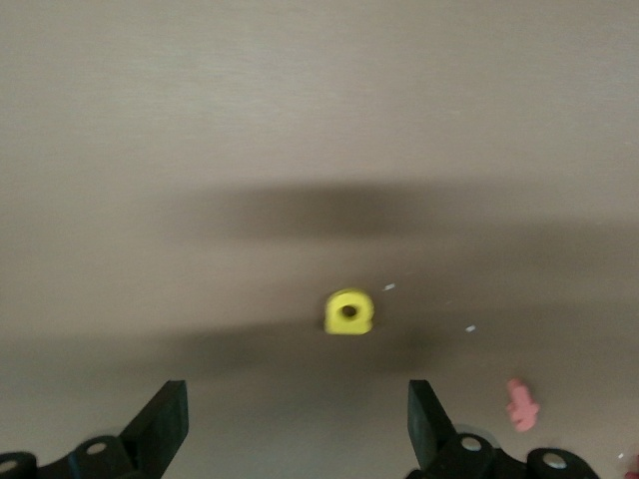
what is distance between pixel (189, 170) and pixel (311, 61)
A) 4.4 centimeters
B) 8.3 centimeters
B

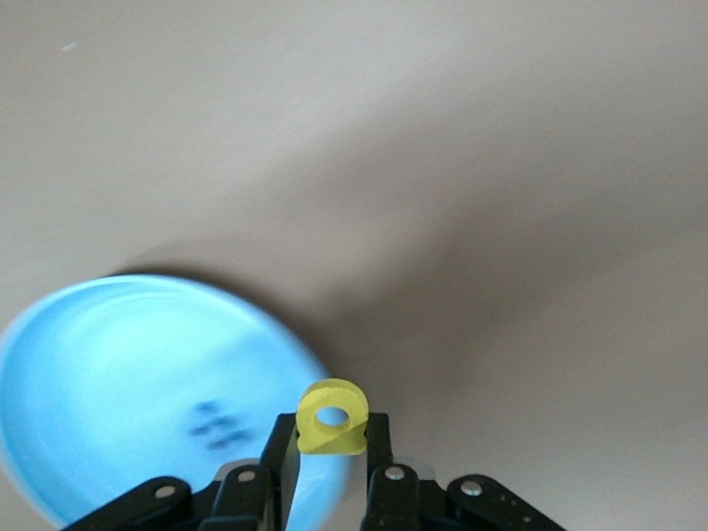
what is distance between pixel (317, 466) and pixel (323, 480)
0.9 centimeters

